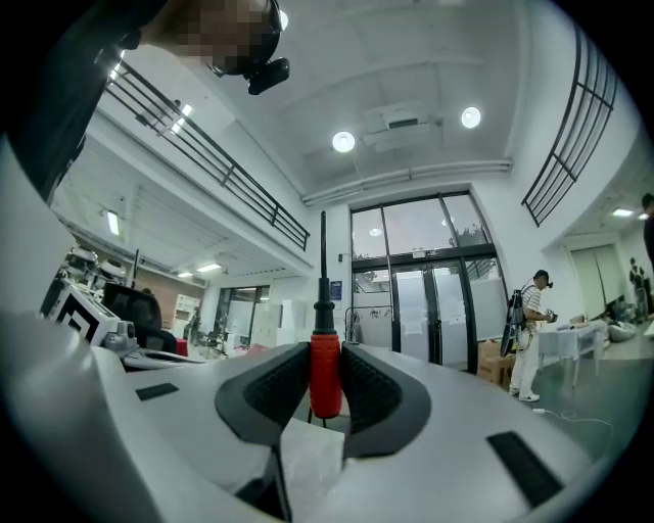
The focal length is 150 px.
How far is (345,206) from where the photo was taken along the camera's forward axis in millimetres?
4204

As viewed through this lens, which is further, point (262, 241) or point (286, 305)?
point (286, 305)

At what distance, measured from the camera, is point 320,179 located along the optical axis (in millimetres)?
4558

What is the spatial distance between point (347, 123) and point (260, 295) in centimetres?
530.8

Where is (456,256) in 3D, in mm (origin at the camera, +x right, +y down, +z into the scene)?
(2898, -208, 2871)

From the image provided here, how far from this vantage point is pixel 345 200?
13.913 feet

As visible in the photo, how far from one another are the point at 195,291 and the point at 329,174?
6577 mm

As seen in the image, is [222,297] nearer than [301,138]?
No

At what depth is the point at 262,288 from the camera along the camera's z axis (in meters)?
4.560

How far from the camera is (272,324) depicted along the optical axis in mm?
3470

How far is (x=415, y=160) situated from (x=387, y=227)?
7.049 ft

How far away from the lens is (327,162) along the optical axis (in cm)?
400.5

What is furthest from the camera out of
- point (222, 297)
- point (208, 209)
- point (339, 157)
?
point (222, 297)

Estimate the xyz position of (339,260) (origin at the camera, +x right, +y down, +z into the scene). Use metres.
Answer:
(0.311, -0.124, 3.741)

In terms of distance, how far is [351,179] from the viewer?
4259 mm

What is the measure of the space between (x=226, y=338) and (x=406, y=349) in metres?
5.194

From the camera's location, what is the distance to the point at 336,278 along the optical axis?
363.2cm
